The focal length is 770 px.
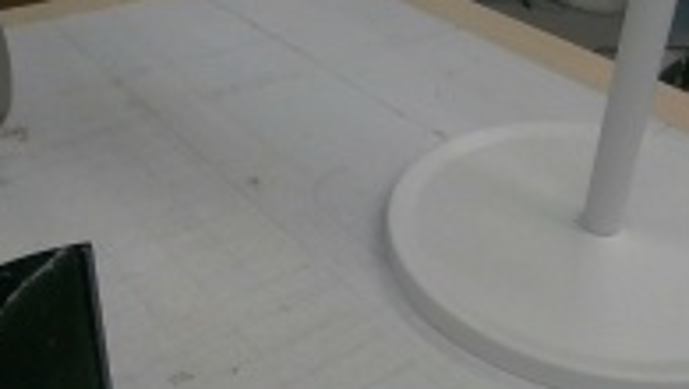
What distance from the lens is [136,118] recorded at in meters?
0.483

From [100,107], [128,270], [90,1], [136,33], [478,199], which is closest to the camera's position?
[128,270]

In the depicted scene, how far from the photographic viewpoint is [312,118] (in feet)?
1.586

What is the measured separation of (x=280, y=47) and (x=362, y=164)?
180 millimetres

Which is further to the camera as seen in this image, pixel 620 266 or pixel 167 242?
pixel 167 242

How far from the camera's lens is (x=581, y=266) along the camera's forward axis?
1.113 feet

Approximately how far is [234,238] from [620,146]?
0.185 metres

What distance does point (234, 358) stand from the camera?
309 millimetres

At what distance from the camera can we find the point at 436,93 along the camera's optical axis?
0.516m

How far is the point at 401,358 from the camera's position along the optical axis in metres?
0.307

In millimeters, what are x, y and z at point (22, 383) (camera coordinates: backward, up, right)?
(-72, -18, -30)

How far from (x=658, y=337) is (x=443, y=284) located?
91mm

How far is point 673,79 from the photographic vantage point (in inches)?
70.27

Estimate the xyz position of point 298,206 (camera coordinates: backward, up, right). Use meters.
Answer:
(-0.400, -0.007, -0.023)

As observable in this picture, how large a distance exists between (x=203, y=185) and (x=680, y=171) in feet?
0.848

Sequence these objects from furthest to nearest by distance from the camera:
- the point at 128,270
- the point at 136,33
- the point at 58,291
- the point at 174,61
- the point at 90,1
the point at 90,1 > the point at 136,33 > the point at 174,61 > the point at 128,270 > the point at 58,291

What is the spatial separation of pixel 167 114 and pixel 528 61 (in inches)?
10.15

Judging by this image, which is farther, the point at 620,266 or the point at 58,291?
the point at 620,266

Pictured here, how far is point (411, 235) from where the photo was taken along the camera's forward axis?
35.9cm

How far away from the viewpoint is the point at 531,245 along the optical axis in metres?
0.353

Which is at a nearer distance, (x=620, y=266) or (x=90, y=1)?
(x=620, y=266)

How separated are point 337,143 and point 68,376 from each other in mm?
381

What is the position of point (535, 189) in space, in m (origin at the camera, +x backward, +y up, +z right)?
(-0.394, 0.002, 0.099)
